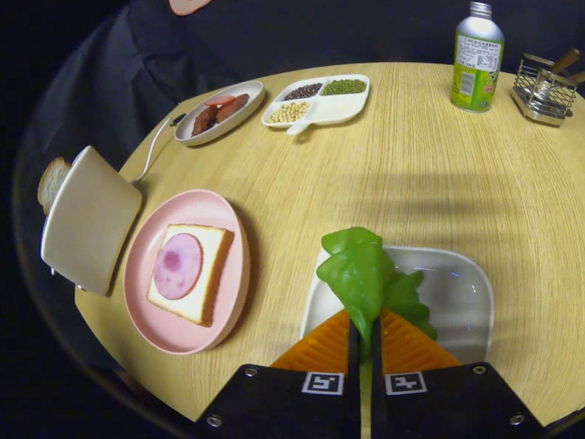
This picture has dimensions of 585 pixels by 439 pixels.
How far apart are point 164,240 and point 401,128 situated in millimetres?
330

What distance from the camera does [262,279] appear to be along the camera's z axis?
22.6cm

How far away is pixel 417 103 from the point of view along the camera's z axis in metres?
0.267

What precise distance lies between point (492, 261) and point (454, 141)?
0.536ft

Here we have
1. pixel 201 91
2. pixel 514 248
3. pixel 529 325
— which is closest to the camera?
pixel 529 325

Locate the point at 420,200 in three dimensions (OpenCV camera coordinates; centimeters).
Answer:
(11.8, -2.1, 20.2)

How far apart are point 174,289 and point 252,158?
216mm

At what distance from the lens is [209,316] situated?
21.1 centimetres

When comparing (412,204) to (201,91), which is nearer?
(412,204)

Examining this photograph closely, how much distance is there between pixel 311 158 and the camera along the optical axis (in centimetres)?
28.2

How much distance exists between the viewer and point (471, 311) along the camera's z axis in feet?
0.434

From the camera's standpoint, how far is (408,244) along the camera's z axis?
18.8cm

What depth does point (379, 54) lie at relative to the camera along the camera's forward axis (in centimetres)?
43.6

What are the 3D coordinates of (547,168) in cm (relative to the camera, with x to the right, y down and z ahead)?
(27.1, -6.6, 14.8)

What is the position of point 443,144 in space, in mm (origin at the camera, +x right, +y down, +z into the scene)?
(163, -98, 219)

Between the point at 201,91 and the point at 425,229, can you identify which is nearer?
the point at 425,229

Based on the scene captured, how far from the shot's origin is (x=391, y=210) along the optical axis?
210 millimetres

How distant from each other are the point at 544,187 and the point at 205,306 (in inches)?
14.56

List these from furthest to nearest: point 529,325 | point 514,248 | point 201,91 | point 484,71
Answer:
point 201,91 → point 484,71 → point 514,248 → point 529,325

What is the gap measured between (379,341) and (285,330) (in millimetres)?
116

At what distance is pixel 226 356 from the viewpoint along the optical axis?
199 millimetres

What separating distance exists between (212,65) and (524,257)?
106.7 centimetres

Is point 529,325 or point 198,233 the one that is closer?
point 529,325
